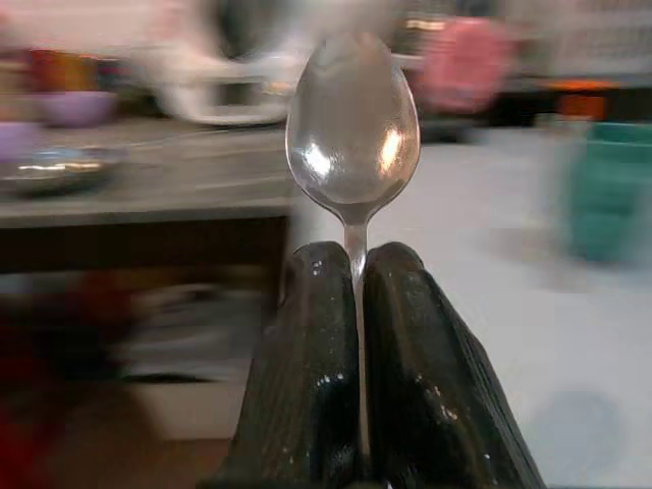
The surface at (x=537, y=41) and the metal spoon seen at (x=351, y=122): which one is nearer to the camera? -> the metal spoon seen at (x=351, y=122)
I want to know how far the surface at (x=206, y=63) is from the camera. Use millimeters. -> around 818 millimeters
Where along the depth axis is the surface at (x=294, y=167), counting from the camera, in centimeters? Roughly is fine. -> around 13 centimeters
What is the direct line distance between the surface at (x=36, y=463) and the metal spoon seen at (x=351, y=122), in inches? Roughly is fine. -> around 43 inches
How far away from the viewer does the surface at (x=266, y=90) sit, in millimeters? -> around 794 millimeters
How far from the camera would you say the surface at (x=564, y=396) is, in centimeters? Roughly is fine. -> around 20 centimeters
